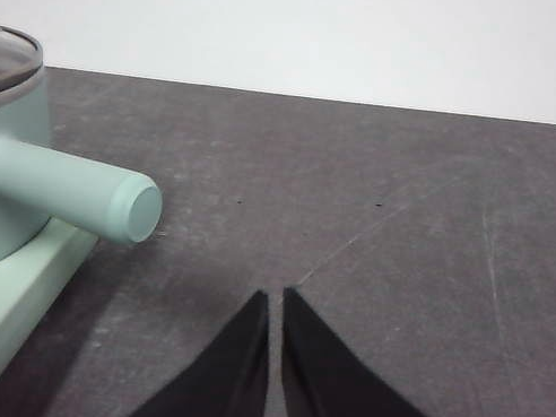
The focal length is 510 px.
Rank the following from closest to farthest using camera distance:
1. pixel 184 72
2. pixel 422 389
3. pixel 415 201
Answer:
pixel 422 389 < pixel 415 201 < pixel 184 72

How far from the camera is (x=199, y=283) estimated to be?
0.350m

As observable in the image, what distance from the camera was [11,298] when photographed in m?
0.241

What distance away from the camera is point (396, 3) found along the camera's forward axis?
651 millimetres

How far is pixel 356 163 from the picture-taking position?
545 millimetres

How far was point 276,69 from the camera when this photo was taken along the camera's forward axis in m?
0.707

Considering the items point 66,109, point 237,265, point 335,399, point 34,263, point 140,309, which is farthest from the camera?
point 66,109

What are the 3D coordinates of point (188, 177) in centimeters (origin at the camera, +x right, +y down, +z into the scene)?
(-8.5, -2.9, 47.9)

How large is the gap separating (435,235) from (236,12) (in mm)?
418

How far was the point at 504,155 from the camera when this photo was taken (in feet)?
1.983

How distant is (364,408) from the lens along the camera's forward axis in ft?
0.243

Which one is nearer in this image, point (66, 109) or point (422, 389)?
point (422, 389)

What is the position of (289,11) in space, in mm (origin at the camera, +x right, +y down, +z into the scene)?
(16, -261, 666)

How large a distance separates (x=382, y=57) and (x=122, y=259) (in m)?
0.476

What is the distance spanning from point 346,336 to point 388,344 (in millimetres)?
26

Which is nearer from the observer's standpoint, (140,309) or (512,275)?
(140,309)

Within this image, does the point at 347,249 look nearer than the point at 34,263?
No

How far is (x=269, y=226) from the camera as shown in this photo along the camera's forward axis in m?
0.420

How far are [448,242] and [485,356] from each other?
0.126m

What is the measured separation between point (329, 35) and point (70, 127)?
0.352 meters

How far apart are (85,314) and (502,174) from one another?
44.4 centimetres

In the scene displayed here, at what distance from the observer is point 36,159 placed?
22.6 centimetres

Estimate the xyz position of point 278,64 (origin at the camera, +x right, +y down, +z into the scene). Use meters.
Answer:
(0.001, -0.201, 0.703)
